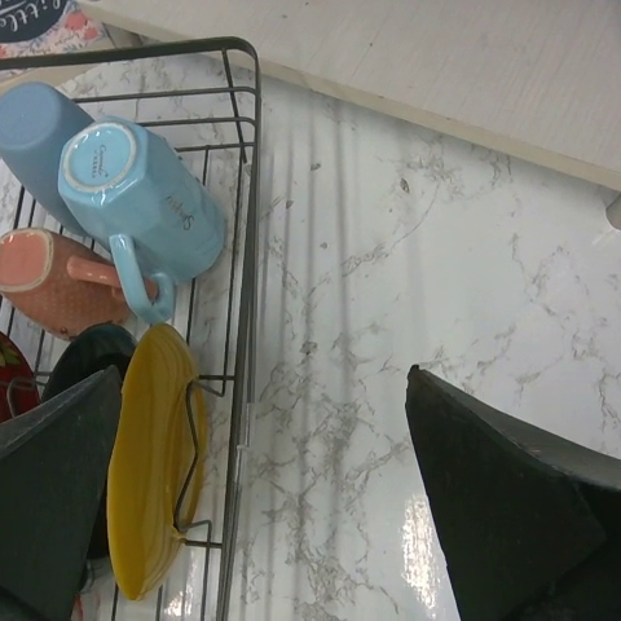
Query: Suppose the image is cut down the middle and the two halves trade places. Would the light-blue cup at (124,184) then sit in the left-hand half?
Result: no
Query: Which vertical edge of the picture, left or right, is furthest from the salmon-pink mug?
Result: right
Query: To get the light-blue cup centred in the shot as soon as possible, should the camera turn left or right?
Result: left
